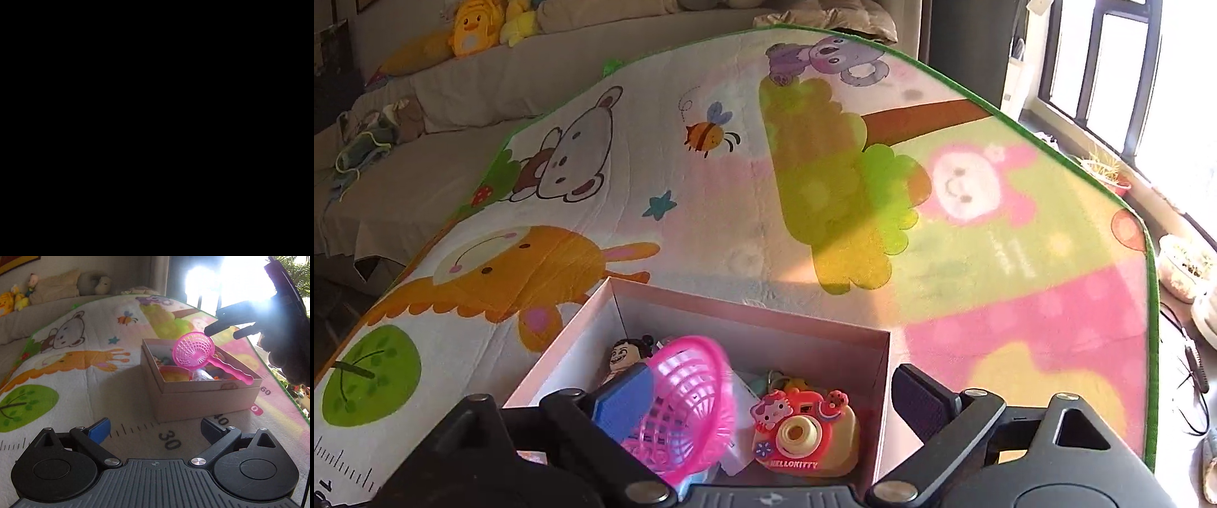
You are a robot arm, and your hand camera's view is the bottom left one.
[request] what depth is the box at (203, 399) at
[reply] around 20.2 cm
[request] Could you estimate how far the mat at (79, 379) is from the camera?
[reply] around 28.0 cm
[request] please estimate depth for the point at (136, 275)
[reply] around 114.2 cm
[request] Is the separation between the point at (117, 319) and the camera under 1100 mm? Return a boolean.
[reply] true
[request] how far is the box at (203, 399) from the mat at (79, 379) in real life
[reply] around 24.2 cm
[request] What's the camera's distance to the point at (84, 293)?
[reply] around 97.4 cm
